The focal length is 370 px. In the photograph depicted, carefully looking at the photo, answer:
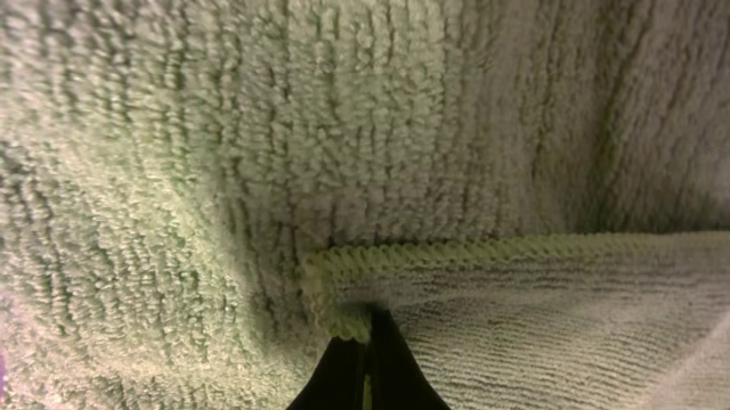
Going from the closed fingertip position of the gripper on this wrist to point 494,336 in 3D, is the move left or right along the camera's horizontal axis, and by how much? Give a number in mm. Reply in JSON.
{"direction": "right", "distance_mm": 41}

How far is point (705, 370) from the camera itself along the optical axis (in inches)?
5.42

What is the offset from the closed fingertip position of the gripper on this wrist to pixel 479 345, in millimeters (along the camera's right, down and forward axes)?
(36, 8, 17)

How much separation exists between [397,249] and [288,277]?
2.9 cm

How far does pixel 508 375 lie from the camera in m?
0.119

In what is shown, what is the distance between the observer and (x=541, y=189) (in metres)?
0.100

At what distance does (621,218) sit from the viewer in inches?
4.24

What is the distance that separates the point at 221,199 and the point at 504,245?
2.87 inches

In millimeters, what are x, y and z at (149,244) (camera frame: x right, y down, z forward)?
(-50, 10, 88)

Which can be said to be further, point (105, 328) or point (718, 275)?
point (718, 275)

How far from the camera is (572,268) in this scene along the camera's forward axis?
0.103 meters

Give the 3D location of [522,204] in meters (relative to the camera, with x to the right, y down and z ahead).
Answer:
(0.043, 0.000, 0.099)

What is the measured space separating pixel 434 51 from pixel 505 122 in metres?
0.026

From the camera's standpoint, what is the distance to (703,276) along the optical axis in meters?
0.112

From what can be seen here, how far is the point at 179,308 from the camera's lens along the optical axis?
0.094 meters

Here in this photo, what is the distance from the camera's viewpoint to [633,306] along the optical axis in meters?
0.114

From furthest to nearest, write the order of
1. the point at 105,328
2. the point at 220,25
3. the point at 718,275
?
the point at 718,275, the point at 105,328, the point at 220,25

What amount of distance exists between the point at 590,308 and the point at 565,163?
4.8 cm

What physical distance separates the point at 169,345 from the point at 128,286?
0.064 ft

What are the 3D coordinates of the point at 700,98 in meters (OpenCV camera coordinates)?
(0.090, -0.028, 0.097)

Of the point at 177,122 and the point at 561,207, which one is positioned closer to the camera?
the point at 177,122

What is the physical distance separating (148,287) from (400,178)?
6.8cm

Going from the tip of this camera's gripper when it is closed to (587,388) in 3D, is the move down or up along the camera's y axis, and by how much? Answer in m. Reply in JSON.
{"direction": "down", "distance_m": 0.031}

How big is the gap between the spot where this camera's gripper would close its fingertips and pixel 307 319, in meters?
0.016

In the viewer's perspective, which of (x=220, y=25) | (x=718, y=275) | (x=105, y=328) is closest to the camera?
(x=220, y=25)

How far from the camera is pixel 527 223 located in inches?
4.01
